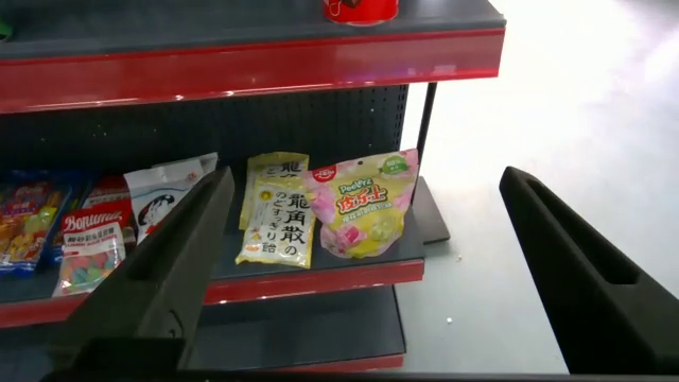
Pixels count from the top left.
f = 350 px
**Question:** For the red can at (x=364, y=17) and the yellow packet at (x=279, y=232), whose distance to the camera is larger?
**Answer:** The yellow packet, it's more distant.

